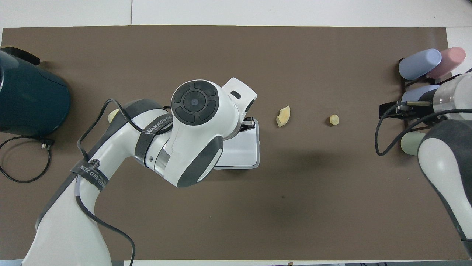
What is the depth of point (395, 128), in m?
0.850
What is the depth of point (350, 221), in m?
0.818
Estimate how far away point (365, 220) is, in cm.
81.9
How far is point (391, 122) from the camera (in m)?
0.853
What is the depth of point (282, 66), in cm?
88.2
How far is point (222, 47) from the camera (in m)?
0.890
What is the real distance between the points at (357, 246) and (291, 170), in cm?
31.7
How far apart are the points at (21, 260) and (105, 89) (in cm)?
60.5
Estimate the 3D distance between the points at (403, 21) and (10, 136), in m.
1.423
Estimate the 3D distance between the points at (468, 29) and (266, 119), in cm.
78.1
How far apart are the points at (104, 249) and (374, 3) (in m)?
1.086
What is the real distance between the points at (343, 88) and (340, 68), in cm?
7.2
